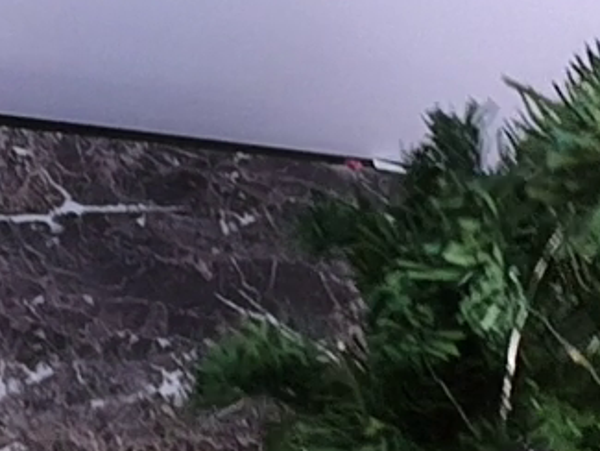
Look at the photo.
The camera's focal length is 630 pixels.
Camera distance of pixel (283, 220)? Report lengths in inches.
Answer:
23.3 in.
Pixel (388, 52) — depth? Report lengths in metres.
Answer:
0.653 m.
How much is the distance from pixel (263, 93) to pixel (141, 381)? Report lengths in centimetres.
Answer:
33.1 cm.
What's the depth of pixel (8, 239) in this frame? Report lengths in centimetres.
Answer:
42.2 cm.
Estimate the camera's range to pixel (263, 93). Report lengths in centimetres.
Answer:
62.7 cm.
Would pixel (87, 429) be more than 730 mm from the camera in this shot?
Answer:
No.
